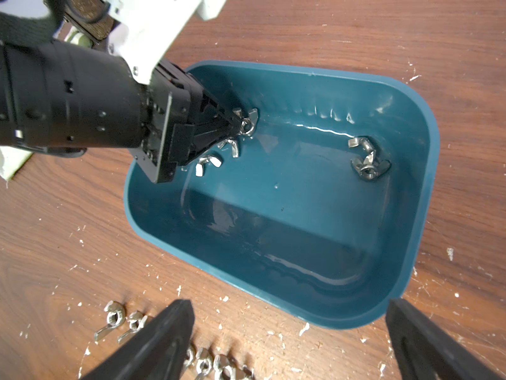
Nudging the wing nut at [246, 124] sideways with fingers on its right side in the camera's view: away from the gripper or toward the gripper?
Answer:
away from the gripper
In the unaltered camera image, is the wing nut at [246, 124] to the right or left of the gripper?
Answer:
left
